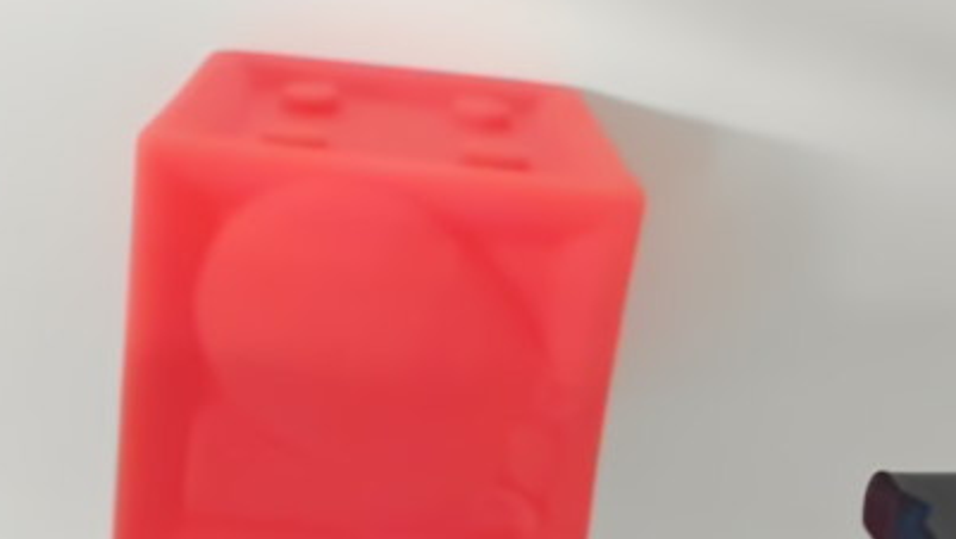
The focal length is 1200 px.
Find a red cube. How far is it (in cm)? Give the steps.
Location: (385, 253)
Edge pixels: (130, 308), (614, 355)
Size in pixels = √((614 − 130)² + (355 − 308)²) = 486 px
True size ≈ 5.3 cm
Depth = focal length × true size ÷ size in pixels = 1200 × 5.3 ÷ 486 = 13.1 cm
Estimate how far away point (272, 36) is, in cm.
17.1
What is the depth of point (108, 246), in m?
0.18
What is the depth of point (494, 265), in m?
0.13
